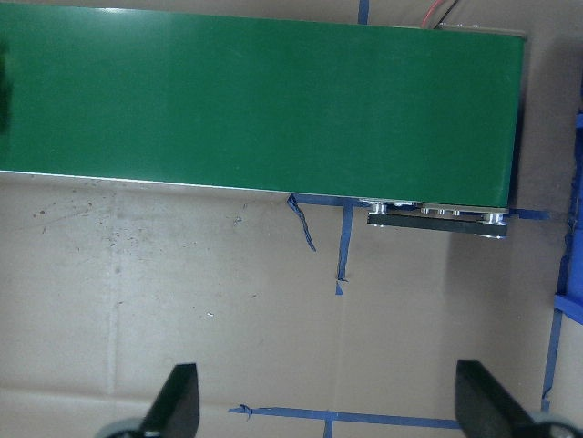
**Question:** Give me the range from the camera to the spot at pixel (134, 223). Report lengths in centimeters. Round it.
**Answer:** 46

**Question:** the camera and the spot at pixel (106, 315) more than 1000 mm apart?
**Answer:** no

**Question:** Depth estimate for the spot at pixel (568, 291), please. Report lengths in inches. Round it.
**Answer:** 18

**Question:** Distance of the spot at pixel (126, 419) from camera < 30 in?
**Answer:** yes

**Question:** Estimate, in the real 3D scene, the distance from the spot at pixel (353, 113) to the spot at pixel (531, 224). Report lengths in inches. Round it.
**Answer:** 9

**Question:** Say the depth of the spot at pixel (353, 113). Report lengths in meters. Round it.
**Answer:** 0.38

